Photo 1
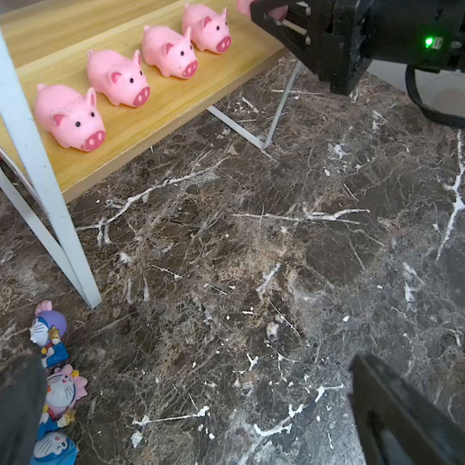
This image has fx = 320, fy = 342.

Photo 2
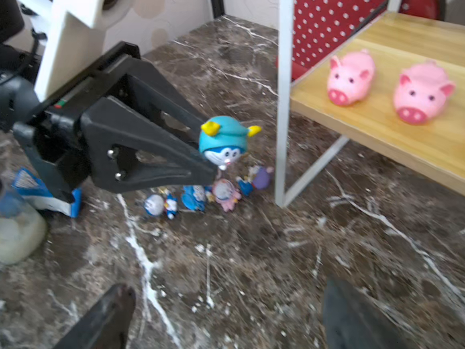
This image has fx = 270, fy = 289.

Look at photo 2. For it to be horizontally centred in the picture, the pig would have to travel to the left.
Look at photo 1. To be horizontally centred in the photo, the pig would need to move right.
